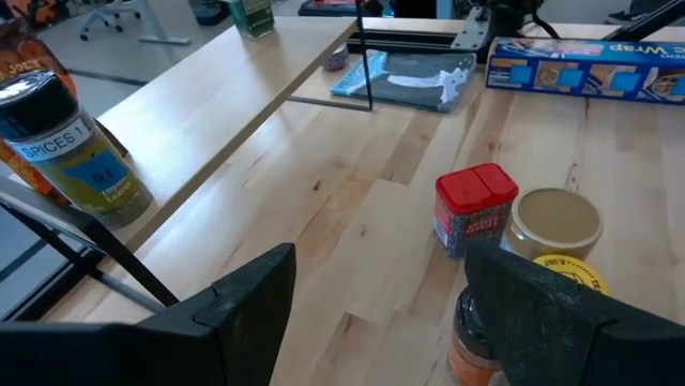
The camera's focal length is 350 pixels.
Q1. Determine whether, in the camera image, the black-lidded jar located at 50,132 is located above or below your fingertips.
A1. above

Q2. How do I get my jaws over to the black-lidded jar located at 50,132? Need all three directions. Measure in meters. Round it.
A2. 0.18 to the left / 0.02 up / 0.10 forward

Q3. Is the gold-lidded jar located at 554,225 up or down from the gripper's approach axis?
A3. down

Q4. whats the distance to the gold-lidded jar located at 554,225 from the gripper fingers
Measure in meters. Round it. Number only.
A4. 0.19

